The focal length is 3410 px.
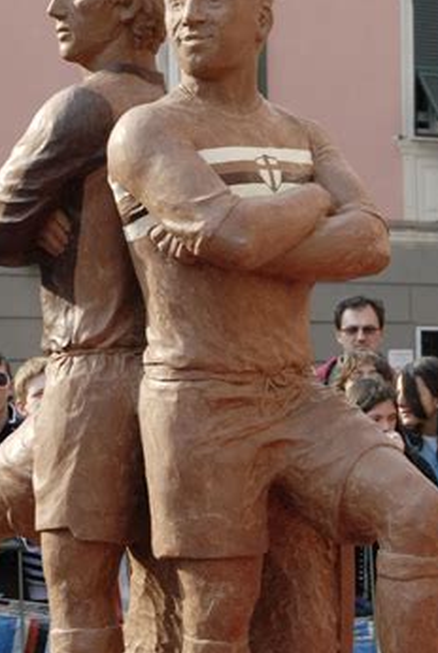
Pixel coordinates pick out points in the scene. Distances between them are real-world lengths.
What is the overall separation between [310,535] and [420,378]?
5.52 m

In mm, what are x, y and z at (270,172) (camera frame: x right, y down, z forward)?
(111, -329, 7304)

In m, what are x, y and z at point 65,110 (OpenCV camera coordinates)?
(-0.34, -0.48, 7.54)

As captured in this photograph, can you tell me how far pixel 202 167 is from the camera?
280 inches

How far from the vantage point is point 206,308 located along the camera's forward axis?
7157mm

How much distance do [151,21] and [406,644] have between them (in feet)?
5.32

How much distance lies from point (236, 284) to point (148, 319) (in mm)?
302

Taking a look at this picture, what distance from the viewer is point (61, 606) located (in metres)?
7.41

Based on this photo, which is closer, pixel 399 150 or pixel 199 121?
pixel 199 121

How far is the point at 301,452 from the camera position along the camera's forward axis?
23.7 ft

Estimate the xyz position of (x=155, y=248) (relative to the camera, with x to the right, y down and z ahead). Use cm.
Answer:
(-13, -17, 724)

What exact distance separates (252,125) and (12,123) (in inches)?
919

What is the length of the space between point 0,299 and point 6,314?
146mm

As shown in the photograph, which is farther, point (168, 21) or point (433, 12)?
point (433, 12)

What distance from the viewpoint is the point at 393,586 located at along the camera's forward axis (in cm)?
704

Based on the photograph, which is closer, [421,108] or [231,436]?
[231,436]

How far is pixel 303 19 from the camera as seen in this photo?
3312 cm

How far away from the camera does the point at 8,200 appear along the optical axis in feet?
24.8

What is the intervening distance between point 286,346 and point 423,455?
5427 mm

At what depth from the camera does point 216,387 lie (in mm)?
7136

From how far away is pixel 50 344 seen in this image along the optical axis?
25.0ft
